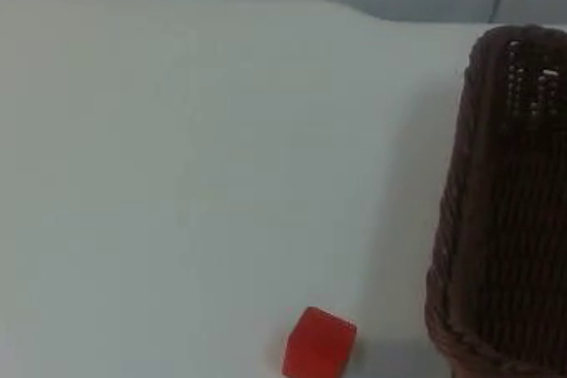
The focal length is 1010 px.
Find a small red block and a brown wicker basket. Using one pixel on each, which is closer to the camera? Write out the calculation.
Small red block: at (324, 339), depth ≈ 51.3 cm
Brown wicker basket: at (566, 302), depth ≈ 57.4 cm
Depths: 51.3 < 57.4
Closer: small red block
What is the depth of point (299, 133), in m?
0.679
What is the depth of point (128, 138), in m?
0.667
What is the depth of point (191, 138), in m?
0.670
